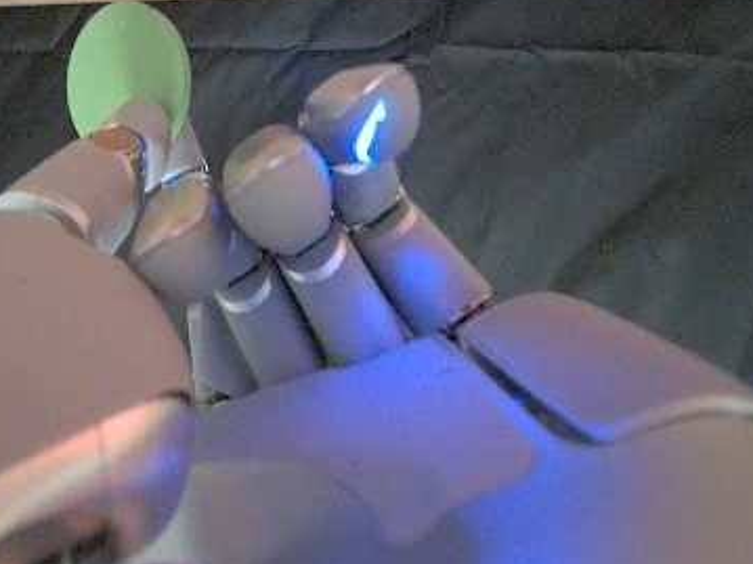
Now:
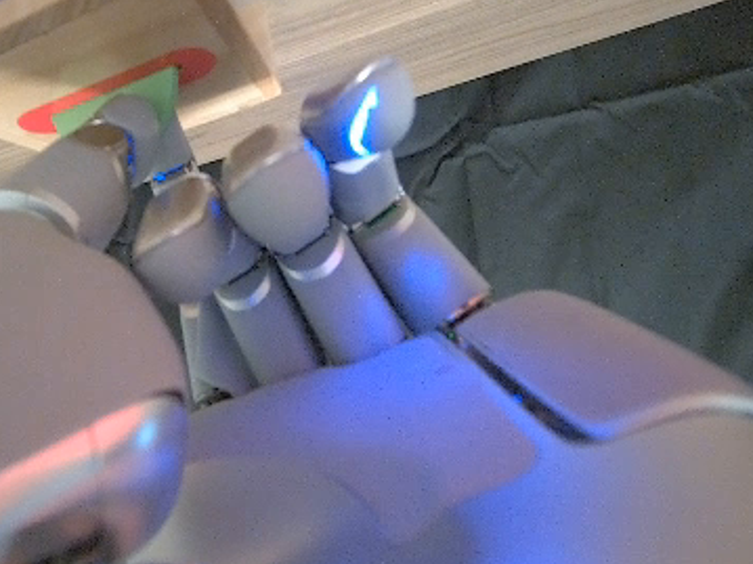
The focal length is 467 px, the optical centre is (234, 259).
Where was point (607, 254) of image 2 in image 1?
[498, 190]
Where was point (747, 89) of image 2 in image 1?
[659, 72]
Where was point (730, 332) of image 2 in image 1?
[573, 281]
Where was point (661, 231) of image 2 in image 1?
[548, 182]
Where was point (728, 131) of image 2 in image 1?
[631, 107]
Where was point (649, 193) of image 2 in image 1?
[549, 145]
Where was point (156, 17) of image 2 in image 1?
out of view
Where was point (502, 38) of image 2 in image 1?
out of view
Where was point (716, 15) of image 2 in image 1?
out of view
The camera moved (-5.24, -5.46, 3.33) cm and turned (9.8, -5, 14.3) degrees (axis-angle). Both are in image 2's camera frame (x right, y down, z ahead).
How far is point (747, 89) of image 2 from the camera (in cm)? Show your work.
Match in image 1: (659, 72)
Lens distortion: small, but non-square pixels can throw off triangulation
Depth by eye ≈ 43.4 cm
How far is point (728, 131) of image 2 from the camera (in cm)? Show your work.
Match in image 1: (631, 107)
Lens distortion: small, but non-square pixels can throw off triangulation
Depth by eye ≈ 43.9 cm
